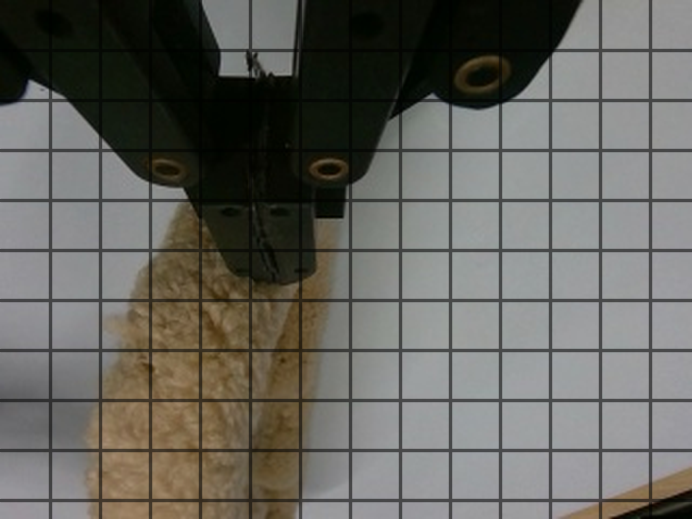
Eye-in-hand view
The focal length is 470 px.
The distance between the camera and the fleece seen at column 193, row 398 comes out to 10.8 centimetres.
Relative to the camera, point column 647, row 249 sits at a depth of 21.7 centimetres.
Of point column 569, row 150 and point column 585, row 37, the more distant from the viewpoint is point column 569, row 150.
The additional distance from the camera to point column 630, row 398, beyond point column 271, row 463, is 9.0 centimetres.
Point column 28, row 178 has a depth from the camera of 17.6 centimetres.
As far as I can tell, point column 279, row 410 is 19.5 centimetres from the camera.
